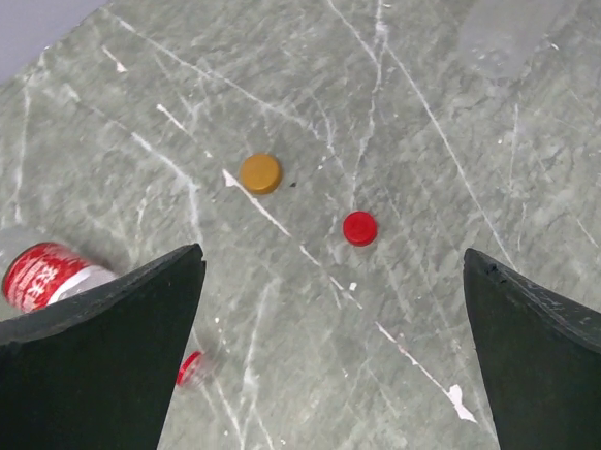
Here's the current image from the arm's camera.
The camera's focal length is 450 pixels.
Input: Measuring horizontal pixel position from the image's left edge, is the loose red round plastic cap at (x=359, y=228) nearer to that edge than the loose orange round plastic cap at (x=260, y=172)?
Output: no
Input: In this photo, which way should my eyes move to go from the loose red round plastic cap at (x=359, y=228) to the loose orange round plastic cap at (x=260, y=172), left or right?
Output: left
